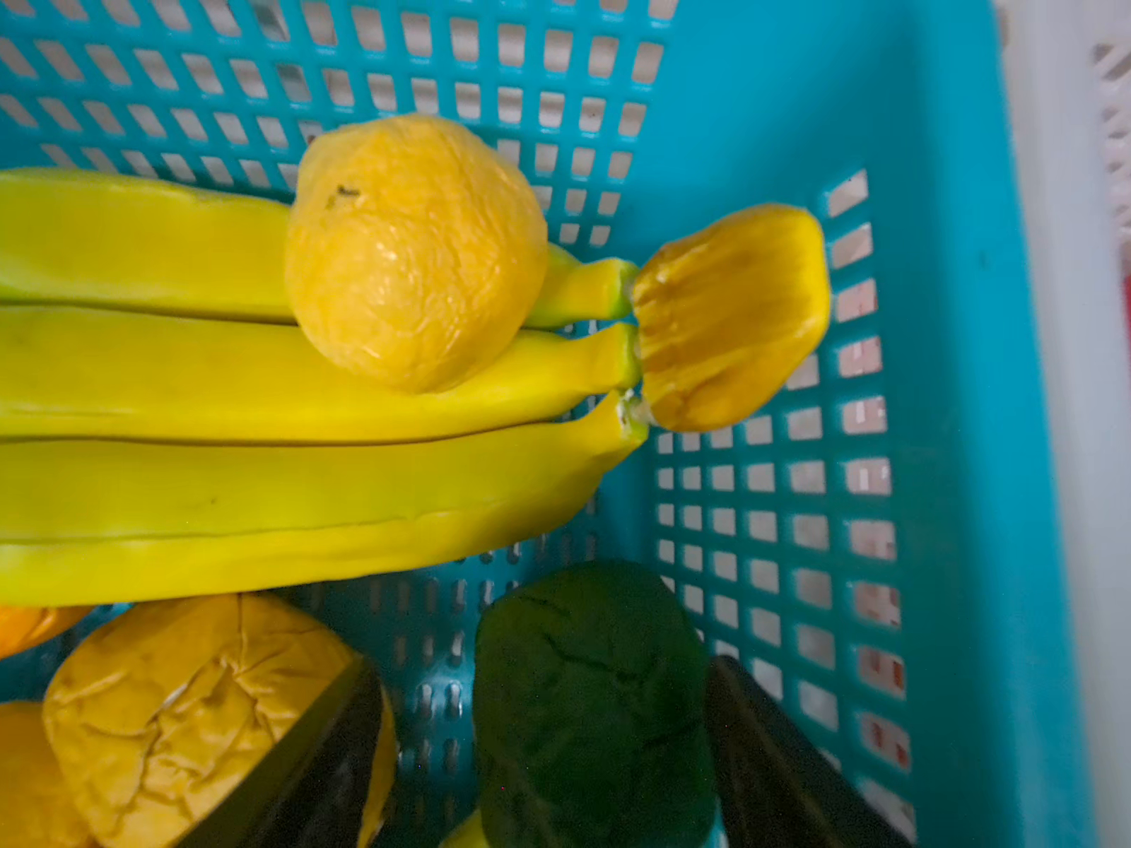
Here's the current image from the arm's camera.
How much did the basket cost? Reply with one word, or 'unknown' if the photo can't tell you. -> Unknown
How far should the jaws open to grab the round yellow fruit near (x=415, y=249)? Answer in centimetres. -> 5.0 cm
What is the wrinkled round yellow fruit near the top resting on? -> It is resting on the bunch of bananas.
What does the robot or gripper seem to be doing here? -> It seems to be picking up or putting down a dark green object among the fake fruit.
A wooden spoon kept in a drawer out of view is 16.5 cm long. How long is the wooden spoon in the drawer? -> The wooden spoon is 16.5 cm long.
